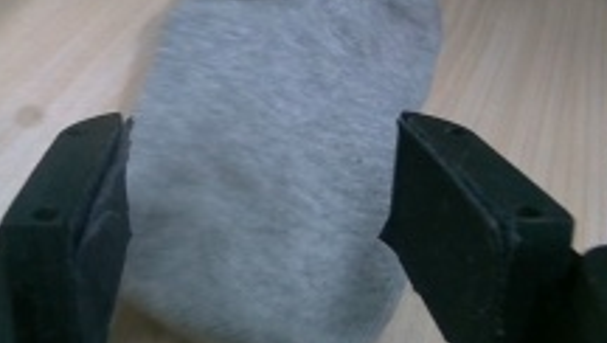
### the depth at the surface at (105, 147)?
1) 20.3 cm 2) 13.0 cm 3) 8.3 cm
3

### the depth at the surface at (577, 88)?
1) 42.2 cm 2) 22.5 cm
2

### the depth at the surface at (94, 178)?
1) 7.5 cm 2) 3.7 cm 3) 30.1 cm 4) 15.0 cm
1

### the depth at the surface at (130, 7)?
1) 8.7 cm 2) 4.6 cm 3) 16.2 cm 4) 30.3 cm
3

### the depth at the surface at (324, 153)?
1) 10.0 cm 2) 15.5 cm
2

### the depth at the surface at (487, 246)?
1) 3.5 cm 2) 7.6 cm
2

